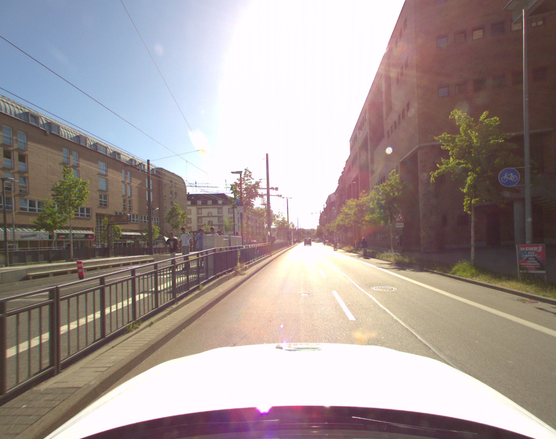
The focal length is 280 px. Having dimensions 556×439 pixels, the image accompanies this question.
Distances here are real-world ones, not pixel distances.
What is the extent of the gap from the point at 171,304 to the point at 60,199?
4641 centimetres

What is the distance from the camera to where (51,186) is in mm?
40792

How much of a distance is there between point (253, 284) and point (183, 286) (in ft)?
11.2

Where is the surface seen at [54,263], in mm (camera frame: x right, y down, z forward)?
(-25058, 4964, 32399)

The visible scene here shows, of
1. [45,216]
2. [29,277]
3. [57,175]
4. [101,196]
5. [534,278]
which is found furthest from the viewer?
[101,196]

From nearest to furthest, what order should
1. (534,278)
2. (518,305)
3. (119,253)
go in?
(518,305) → (534,278) → (119,253)

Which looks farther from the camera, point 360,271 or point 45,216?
point 45,216

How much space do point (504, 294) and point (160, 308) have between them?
8.70m

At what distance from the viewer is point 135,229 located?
58401 mm

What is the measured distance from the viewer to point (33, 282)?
12335 mm

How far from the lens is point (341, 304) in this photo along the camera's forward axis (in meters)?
6.24

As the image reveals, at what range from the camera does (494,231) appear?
72.8 feet

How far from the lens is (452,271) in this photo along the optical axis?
10.9m

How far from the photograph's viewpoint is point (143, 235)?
51460 millimetres

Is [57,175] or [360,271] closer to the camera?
[360,271]

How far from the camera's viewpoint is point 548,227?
19.0 meters

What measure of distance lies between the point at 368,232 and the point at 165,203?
166ft

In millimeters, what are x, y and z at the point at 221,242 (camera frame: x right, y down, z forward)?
(-1954, 798, 9804)

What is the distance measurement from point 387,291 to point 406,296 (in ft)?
2.11

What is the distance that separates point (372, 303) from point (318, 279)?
4085mm

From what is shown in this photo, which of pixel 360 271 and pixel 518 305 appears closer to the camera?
pixel 518 305

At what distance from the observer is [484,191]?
9300 mm

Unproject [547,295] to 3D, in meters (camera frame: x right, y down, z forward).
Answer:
(6.71, 1.87, 6.34)
